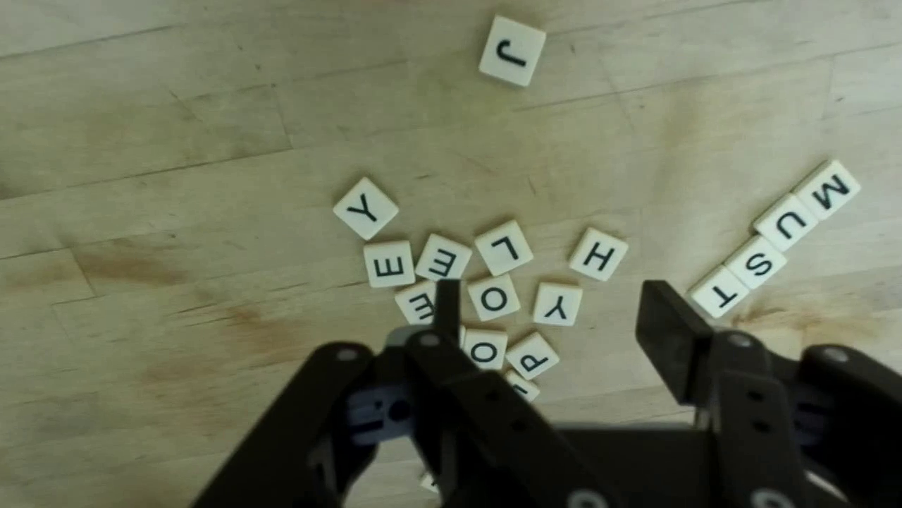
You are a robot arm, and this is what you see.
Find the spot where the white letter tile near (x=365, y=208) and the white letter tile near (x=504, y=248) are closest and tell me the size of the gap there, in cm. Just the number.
3.4
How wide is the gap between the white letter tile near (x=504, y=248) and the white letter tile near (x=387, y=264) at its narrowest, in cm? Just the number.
2.7
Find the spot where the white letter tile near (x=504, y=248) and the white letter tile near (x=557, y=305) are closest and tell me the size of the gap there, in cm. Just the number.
1.5
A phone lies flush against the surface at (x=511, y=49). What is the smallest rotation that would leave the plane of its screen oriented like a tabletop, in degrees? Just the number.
2
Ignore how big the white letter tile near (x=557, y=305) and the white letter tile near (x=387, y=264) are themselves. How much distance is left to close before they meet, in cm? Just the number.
5.4
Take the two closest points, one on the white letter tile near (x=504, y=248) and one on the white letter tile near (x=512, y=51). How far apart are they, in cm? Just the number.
5.2
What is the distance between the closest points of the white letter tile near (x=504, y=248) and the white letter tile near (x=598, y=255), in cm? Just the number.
1.7
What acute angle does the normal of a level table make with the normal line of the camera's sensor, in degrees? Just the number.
25
